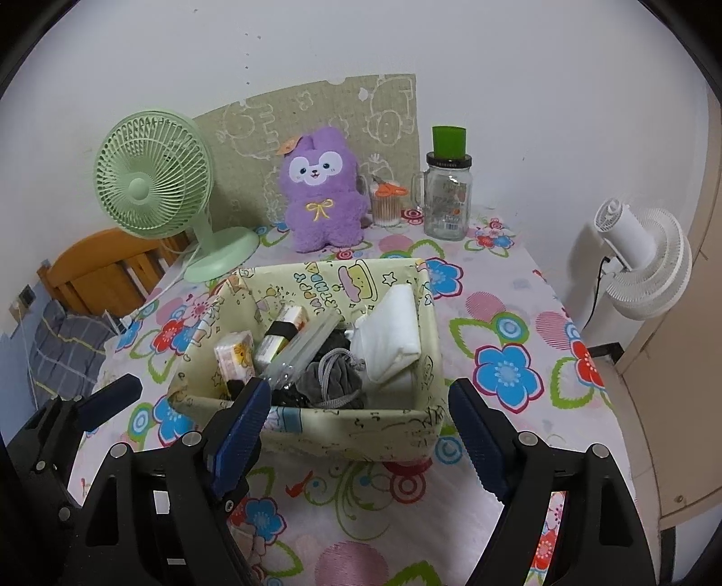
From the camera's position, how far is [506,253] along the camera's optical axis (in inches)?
15.54

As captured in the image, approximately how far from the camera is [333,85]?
1.215 feet

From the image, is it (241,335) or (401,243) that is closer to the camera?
(241,335)

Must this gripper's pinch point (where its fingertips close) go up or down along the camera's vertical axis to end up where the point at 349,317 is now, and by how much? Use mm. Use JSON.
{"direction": "up", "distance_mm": 27}

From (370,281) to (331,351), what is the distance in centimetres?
7.7

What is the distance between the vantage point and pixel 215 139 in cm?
42.5

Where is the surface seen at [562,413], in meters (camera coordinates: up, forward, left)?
(-0.103, 0.205, -0.201)

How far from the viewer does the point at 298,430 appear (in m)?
0.15

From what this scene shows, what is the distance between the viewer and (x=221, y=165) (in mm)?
467

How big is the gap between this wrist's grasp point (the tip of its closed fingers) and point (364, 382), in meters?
0.10

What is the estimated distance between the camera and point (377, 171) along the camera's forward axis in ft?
1.60

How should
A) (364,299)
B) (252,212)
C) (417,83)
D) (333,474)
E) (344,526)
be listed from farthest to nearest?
1. (252,212)
2. (417,83)
3. (364,299)
4. (333,474)
5. (344,526)

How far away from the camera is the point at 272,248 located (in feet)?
1.60

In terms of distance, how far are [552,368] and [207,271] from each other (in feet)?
1.75

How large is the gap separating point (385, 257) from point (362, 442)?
0.995ft

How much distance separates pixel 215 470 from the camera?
6.2 centimetres

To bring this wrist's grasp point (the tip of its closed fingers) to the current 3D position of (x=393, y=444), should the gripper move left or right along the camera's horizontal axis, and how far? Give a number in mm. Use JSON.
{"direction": "right", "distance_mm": 22}

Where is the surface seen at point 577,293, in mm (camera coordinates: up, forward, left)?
(47, 674, -686)

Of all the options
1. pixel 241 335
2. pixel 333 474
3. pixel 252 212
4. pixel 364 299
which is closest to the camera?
pixel 333 474

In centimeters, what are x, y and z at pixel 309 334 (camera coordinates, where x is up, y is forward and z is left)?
(-2.2, 23.6, 4.2)

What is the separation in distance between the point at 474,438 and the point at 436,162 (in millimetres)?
380

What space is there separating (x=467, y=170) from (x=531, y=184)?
0.826 feet

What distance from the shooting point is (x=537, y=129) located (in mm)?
387

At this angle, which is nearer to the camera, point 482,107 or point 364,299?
point 364,299

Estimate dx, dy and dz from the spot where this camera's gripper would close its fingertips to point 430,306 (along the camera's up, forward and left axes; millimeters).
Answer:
(38, 69, -51)

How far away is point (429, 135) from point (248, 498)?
593 millimetres

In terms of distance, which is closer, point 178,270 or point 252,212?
point 178,270
